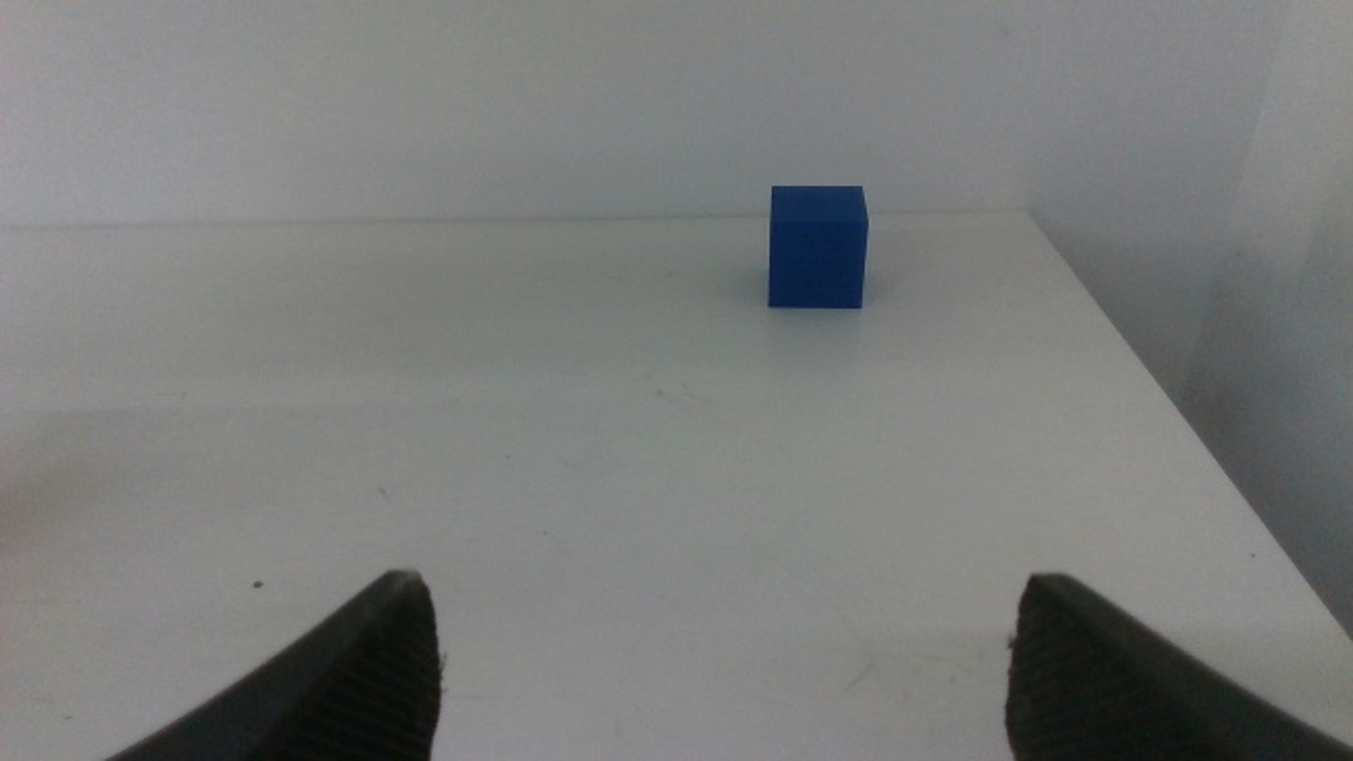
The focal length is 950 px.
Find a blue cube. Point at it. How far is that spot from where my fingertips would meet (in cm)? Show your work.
Where the fingertips would meet: pixel (721, 643), depth ~ 11.9 cm
Blue cube: pixel (817, 246), depth ~ 49.6 cm
Ahead = object depth - fingertip depth = 49.6 - 11.9 = 37.7 cm
Right of the fingertips ~ 7.3 cm
Down from the fingertips ~ -10.4 cm
Straight-line distance = sqrt(ahead**2 + right**2 + down**2) = sqrt(37.7**2 + 7.3**2 + (-10.4)**2) = 39.8 cm
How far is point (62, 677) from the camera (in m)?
0.308
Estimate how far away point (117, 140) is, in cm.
63.1
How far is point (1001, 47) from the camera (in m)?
0.584
